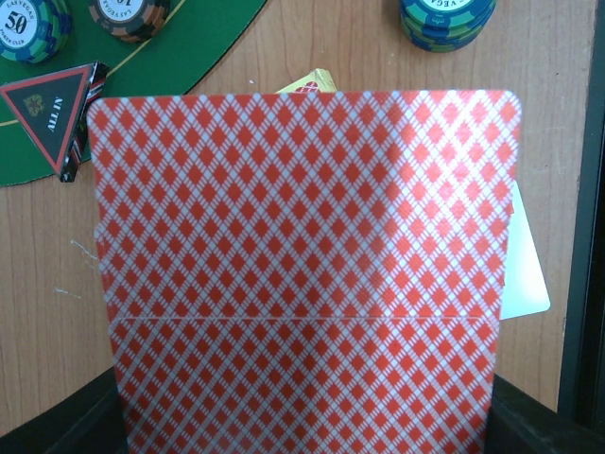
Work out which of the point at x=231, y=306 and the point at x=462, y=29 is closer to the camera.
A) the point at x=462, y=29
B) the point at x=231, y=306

B

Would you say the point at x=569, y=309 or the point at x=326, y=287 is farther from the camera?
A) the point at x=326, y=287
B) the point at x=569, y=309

B

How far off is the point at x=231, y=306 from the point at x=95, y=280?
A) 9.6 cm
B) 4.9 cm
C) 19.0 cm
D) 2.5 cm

C

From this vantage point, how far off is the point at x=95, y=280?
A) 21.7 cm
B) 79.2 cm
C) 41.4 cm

A

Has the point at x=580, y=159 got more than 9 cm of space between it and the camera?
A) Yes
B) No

A

